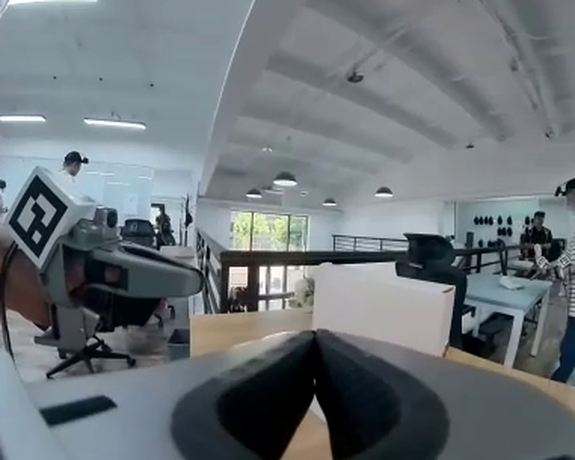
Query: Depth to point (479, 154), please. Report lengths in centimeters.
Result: 454.4 centimeters
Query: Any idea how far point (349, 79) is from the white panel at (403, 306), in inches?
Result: 106.3 inches
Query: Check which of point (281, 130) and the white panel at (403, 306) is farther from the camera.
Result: point (281, 130)
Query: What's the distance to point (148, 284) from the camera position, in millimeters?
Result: 188 millimeters
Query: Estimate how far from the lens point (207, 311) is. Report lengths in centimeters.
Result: 228.5 centimeters
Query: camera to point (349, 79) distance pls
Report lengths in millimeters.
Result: 2204 millimeters
